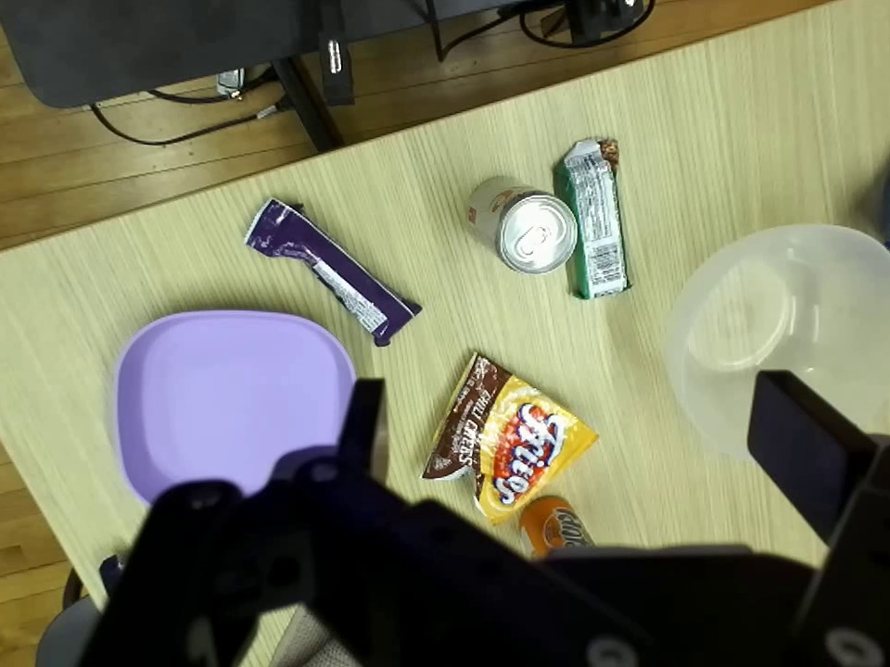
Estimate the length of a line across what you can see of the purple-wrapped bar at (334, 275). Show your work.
True span ≈ 13.9 cm
Edge pixels: (256, 215), (401, 327)
Apparent span = √((401 − 256)² + (327 − 215)²) = 183 px
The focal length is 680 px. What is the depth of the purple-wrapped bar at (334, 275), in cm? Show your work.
Depth = focal length × true span ÷ apparent span = 680 × 13.9 ÷ 183 = 51.7 cm
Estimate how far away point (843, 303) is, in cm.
60.1
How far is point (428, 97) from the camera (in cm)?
119.3
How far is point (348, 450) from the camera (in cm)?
12.5
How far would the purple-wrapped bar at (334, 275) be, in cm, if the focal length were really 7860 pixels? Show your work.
Depth = focal length × true span ÷ apparent span = 7860 × 13.9 ÷ 183 = 597.0 cm
